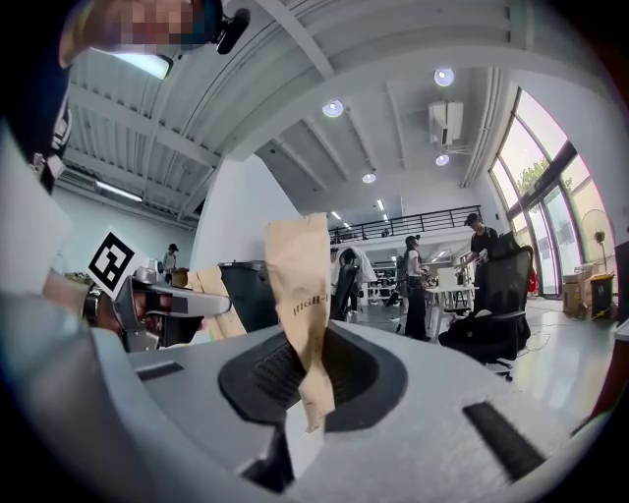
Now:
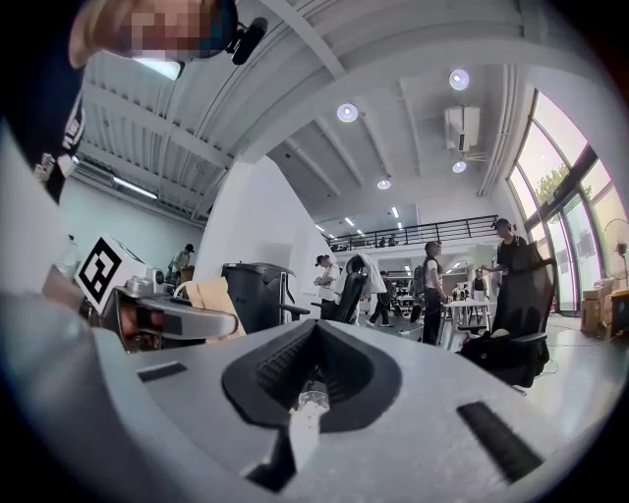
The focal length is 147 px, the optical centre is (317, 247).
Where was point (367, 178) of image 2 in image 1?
[352, 172]
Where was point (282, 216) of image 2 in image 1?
[270, 213]
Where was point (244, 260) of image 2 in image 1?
[238, 259]
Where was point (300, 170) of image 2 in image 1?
[285, 165]
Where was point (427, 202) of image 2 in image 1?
[411, 194]
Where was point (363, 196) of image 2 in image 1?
[348, 190]
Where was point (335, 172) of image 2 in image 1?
[321, 166]
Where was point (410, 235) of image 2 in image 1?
[395, 226]
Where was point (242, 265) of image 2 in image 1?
[237, 264]
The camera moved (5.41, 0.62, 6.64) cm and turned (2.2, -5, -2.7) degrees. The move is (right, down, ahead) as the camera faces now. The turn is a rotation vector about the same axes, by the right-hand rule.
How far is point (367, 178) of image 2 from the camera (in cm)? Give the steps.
In image 1: (352, 172)
Lens distortion: small
Without the rotation = (352, 172) rotated by (-2.2, 5, 2.7) degrees = (369, 179)
Parallax in x = 369 - 367 = 2 px, too small to triangulate
Depth by eye ≈ 635.0 cm
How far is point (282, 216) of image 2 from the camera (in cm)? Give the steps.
In image 1: (270, 213)
Lens distortion: small
Without the rotation = (270, 213) rotated by (-2.2, 5, 2.7) degrees = (286, 218)
Parallax in x = 286 - 282 = 4 px, too small to triangulate
Depth by eye ≈ 323.3 cm
